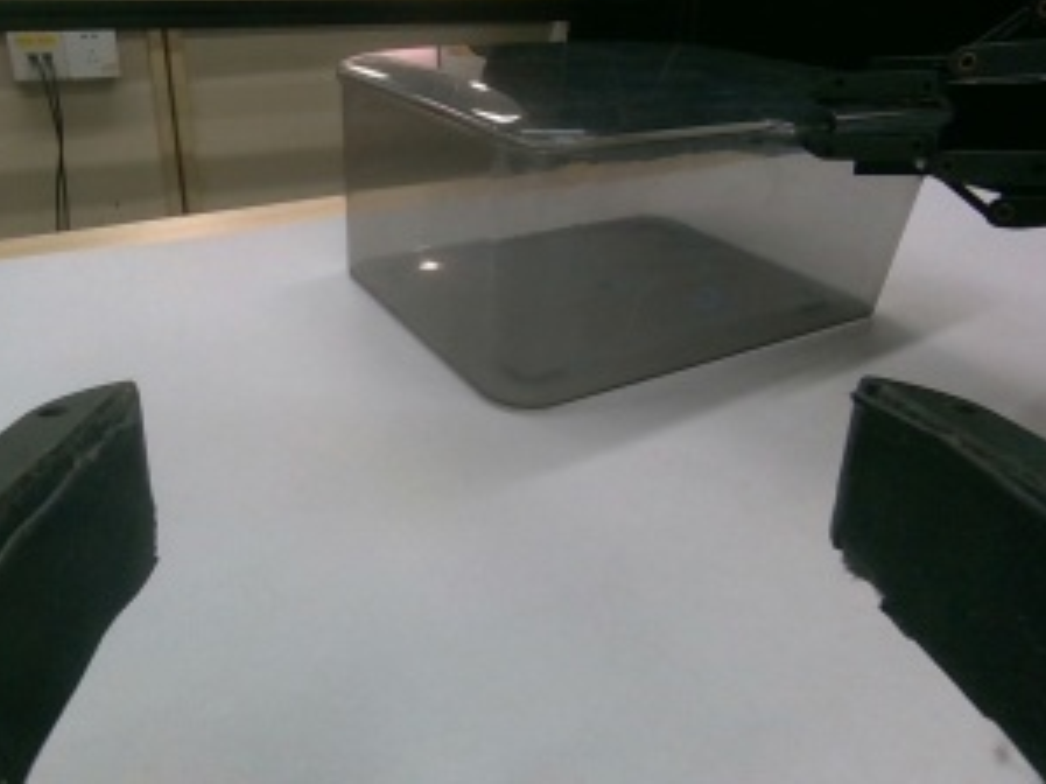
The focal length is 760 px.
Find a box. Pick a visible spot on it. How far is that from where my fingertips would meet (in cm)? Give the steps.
Where the fingertips would meet: at (482, 414), depth ≈ 11.4 cm
Box: at (610, 232), depth ≈ 26.0 cm
Forward = object depth - fingertip depth = 26.0 - 11.4 = 14.6 cm
Right of the fingertips ≈ 5.6 cm
Down from the fingertips ≈ -5.3 cm
Total distance = √(forward² + right² + down²) = √(14.6² + 5.6² + (-5.3)²) = 16.5 cm
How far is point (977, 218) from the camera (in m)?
0.51
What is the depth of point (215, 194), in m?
1.56
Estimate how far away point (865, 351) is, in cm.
33.7
